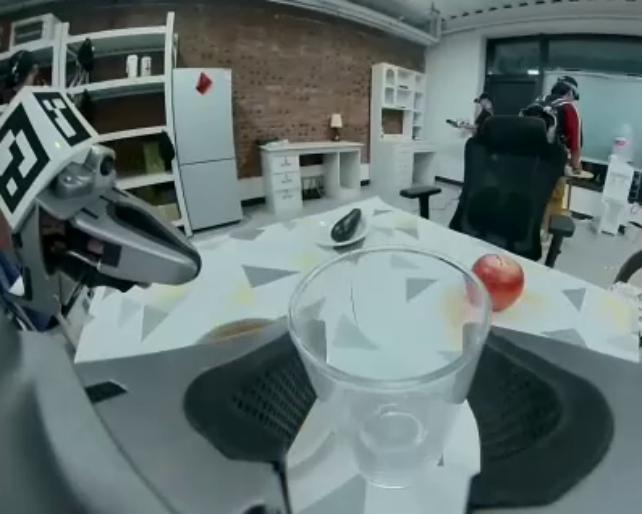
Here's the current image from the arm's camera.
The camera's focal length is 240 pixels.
**Find out if pixel 523,126 is farther than 0.4 m from the camera**
Yes

**What distance separates pixel 209,115 from the camera?**
Roughly 2.04 m

**Measure how much further back pixel 540,58 is relative to pixel 605,141.**
Roughly 0.32 m

**Could you work out the distance between pixel 605,141 and pixel 534,191?**
Roughly 2.66 m

**depth check: pixel 534,191 beyond pixel 443,222?**
No

